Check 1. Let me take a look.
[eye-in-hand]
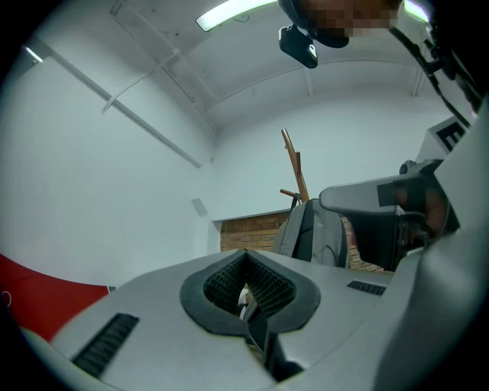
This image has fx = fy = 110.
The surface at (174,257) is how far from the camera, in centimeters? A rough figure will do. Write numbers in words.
Ninety-two centimetres
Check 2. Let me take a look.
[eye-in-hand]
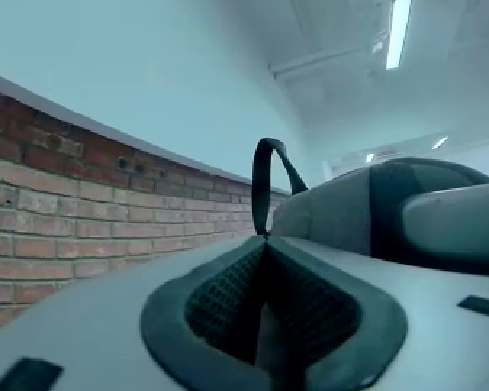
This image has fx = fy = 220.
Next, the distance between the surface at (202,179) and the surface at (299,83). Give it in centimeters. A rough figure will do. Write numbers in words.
Two hundred thirty-three centimetres
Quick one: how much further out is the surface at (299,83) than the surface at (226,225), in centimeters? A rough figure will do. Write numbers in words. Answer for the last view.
One hundred thirty-seven centimetres
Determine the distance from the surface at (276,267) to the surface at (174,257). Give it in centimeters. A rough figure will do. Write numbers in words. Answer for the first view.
One hundred twenty-two centimetres
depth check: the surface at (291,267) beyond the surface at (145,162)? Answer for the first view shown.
No
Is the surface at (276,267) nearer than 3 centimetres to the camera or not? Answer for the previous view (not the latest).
No
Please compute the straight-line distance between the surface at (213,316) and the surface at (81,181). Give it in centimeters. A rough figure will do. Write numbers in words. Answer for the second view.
Seventy-one centimetres
